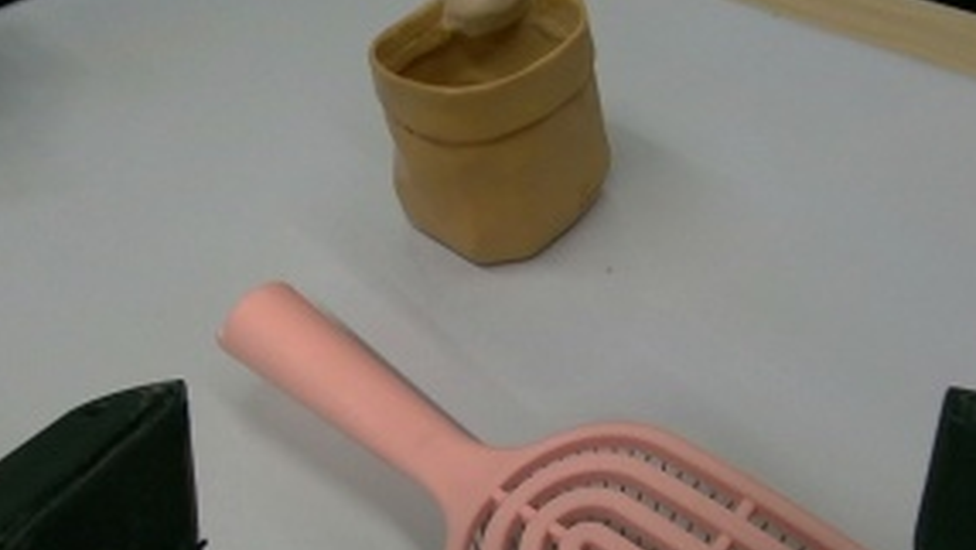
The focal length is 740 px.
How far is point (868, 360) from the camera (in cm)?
24.0
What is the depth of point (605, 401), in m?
0.242
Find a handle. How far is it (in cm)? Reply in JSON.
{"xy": [281, 339], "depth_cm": 23.0}
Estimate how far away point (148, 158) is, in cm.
35.5
